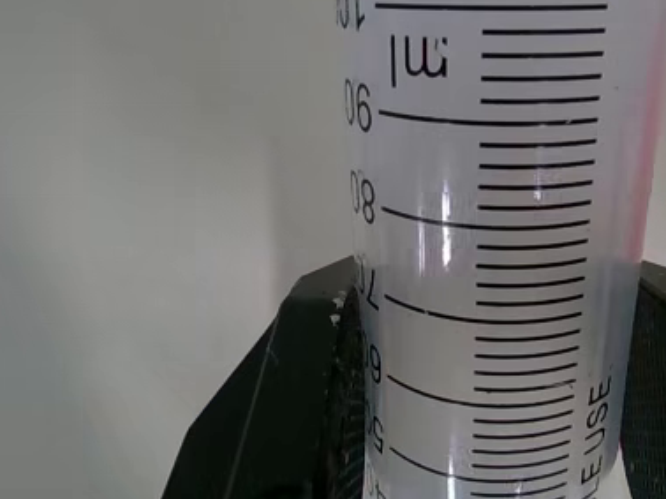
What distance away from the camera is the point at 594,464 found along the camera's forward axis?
8.5cm

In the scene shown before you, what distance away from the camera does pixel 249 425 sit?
0.069m

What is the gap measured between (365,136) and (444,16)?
0.053 ft

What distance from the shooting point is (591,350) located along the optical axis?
7.7 centimetres

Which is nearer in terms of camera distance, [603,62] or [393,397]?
[603,62]

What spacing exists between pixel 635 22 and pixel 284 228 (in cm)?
7.3

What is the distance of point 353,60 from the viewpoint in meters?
0.074

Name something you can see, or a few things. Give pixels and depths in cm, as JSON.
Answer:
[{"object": "syringe", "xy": [501, 152], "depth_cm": 6.8}]

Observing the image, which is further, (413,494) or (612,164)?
(413,494)

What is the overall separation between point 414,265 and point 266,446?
0.081 ft

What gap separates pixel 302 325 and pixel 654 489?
4.6cm

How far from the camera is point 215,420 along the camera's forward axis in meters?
0.071

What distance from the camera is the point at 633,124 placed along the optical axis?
0.068m

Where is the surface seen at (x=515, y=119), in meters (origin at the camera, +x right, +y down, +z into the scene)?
(0.018, -0.013, 0.067)

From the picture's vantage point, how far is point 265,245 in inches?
4.98

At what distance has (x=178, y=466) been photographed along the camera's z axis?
0.067 meters

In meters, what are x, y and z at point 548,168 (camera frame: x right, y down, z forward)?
(0.022, -0.008, 0.068)

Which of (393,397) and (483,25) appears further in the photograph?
(393,397)
